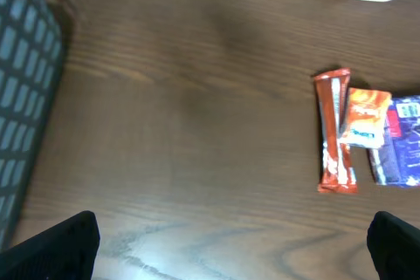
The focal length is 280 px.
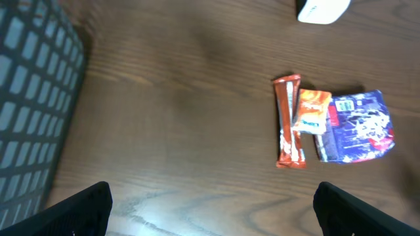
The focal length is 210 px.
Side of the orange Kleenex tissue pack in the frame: right.
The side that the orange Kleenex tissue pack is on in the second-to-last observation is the right.
